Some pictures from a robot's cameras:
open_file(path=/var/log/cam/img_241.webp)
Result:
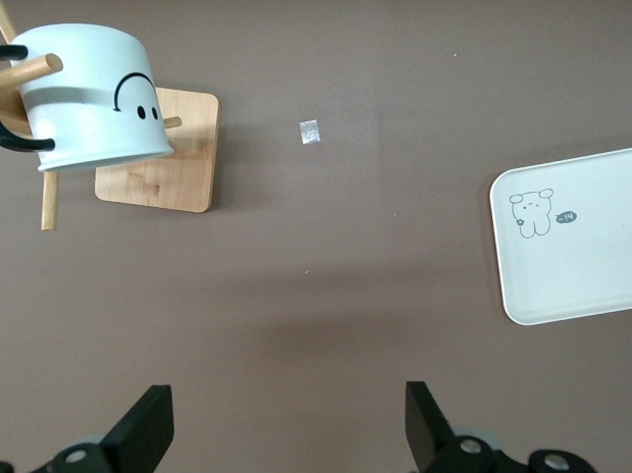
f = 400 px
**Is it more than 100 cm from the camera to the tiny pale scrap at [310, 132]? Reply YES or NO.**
NO.

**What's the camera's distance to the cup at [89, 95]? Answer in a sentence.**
It's roughly 24.7 cm from the lens.

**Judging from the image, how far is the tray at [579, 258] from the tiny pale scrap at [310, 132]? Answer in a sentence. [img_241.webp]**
They're about 40.8 cm apart.

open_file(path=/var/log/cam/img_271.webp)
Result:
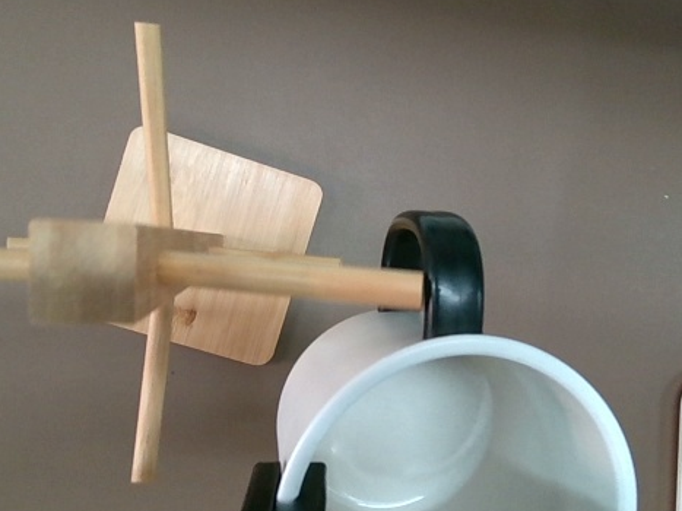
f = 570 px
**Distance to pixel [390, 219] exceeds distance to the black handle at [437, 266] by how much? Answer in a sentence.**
That's about 33.7 cm.

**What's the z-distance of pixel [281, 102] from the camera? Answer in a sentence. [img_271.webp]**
It's roughly 47.2 cm from the lens.

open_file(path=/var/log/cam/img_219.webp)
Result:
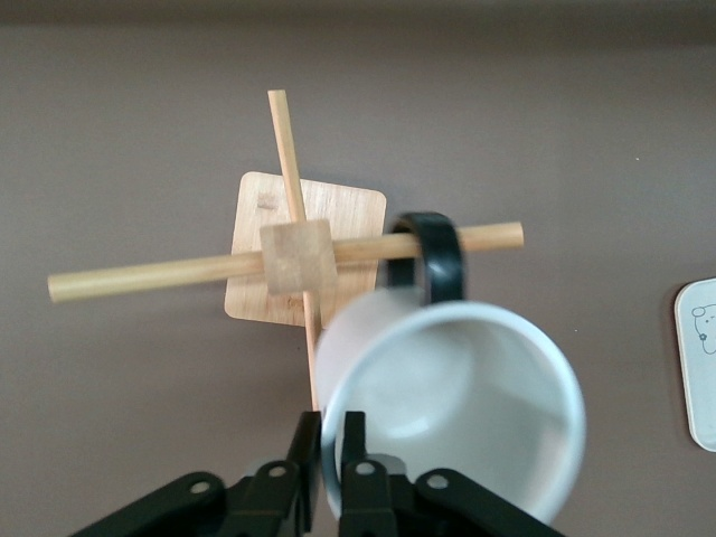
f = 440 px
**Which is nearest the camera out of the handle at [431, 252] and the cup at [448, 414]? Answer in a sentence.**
The closer one is the handle.

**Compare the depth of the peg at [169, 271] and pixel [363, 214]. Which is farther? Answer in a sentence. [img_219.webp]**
That would be pixel [363, 214].

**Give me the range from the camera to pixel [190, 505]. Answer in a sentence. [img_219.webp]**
That's 10.2 cm.

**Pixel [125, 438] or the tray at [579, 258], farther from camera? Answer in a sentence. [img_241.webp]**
The tray at [579, 258] is further away.

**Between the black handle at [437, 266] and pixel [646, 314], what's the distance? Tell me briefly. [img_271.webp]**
approx 45.7 cm

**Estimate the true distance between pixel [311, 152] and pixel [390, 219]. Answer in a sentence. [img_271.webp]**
It's about 8.7 cm.

